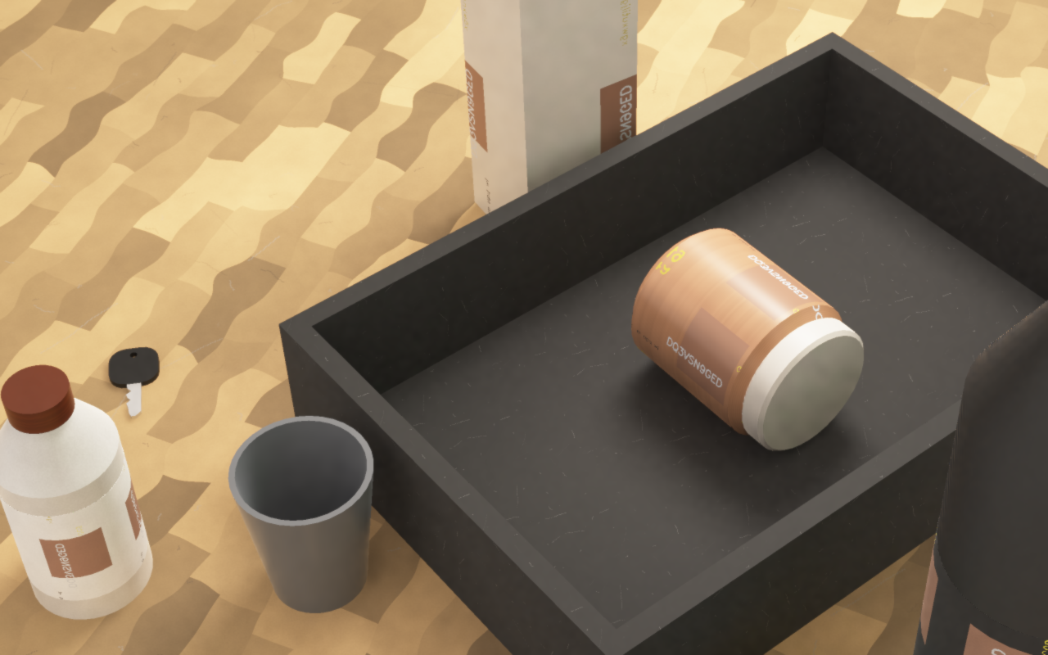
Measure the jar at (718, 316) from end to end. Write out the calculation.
Real span: about 11.9 cm
Edge pixels: (654, 265), (838, 412)
Span in the image = sqrt((838 - 654)^2 + (412 - 265)^2) = 236 px
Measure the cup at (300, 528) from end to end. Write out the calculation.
Real span: about 9.3 cm
Edge pixels: (300, 417), (300, 611)
Span in the image = 611 - 417 = 194 px
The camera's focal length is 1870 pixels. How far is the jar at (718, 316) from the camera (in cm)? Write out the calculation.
Depth = focal length * real span / span in the image = 1870 * 11.9 / 236 = 94.3 cm
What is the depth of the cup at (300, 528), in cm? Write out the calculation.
Depth = focal length * real span / span in the image = 1870 * 9.3 / 194 = 89.6 cm
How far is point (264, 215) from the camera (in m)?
1.100
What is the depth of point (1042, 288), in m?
1.019
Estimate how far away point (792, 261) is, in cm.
105.1
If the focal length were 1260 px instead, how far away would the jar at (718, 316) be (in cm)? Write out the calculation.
Depth = focal length * real span / span in the image = 1260 * 11.9 / 236 = 63.5 cm
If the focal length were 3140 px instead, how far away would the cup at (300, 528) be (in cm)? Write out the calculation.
Depth = focal length * real span / span in the image = 3140 * 9.3 / 194 = 150.5 cm
